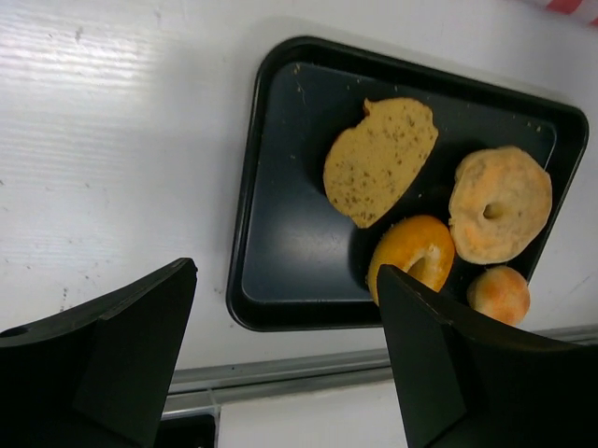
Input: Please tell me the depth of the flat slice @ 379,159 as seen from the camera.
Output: Depth: 29.5 cm.
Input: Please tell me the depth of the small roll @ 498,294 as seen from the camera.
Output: Depth: 38.1 cm.
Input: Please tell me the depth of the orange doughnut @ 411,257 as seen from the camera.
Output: Depth: 32.6 cm.
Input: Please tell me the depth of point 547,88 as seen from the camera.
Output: Depth: 35.2 cm.
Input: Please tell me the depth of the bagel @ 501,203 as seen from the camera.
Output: Depth: 33.5 cm.
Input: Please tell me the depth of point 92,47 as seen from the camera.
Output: Depth: 22.9 cm.
